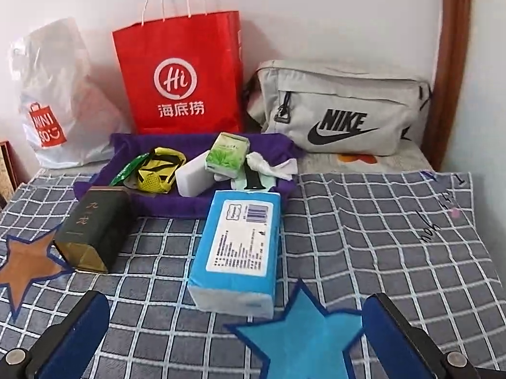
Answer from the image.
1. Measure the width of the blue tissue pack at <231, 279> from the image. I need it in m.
approximately 0.089 meters
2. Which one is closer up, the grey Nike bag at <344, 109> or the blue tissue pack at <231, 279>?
the blue tissue pack
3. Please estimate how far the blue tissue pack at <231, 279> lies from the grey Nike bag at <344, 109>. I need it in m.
approximately 0.396 meters
